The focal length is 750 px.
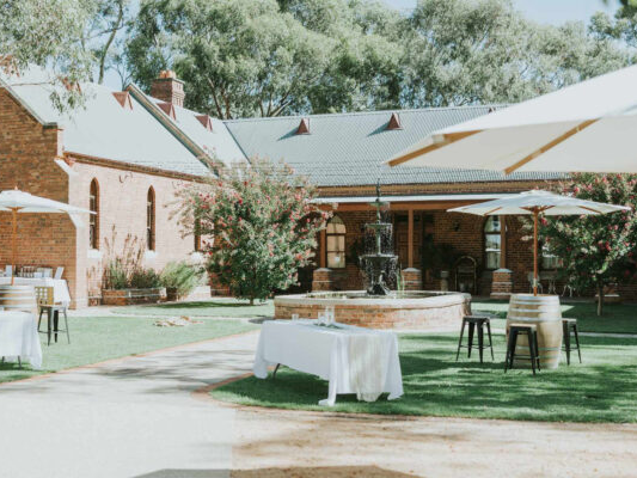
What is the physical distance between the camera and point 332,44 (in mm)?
38022

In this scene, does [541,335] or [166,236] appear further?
[166,236]

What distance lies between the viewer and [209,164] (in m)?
25.3

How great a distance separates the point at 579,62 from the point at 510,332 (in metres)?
32.0

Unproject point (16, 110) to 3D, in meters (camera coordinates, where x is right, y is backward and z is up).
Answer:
(-8.04, -19.65, 3.42)

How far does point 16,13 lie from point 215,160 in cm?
667

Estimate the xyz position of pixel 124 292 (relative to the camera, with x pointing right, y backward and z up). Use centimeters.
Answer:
(-537, -2055, -147)

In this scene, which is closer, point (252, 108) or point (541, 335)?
point (541, 335)

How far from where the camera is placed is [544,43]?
3836cm

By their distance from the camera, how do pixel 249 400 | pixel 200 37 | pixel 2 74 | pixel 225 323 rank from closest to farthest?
pixel 249 400 < pixel 225 323 < pixel 2 74 < pixel 200 37

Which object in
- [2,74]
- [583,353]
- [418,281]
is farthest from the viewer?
[418,281]

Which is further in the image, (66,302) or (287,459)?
(66,302)

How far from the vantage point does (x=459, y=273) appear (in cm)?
2556

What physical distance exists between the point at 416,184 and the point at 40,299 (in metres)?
14.3

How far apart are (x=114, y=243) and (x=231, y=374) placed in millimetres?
12988

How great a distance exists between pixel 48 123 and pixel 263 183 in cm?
581

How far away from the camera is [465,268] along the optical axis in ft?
84.0

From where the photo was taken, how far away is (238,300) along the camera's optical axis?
71.9 feet

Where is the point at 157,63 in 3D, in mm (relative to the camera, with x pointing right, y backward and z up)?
(-8249, -37936, 8951)

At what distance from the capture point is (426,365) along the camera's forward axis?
10.1 metres

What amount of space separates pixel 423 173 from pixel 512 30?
50.1 ft

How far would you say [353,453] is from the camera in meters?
5.55

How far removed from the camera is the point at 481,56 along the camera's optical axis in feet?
122
